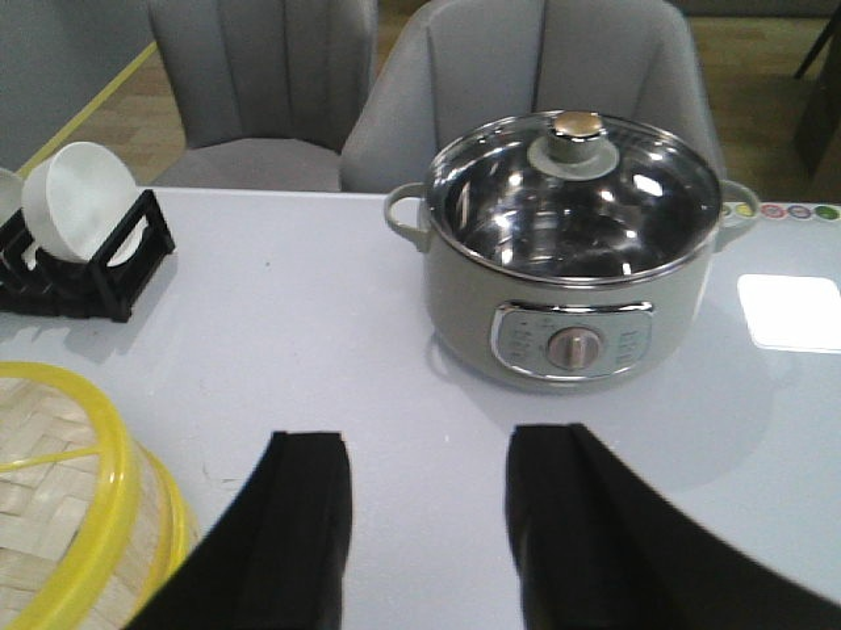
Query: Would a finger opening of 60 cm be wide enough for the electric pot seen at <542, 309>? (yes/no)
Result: Yes.
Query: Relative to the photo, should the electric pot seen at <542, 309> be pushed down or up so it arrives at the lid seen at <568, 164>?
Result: up
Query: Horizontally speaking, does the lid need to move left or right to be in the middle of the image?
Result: left
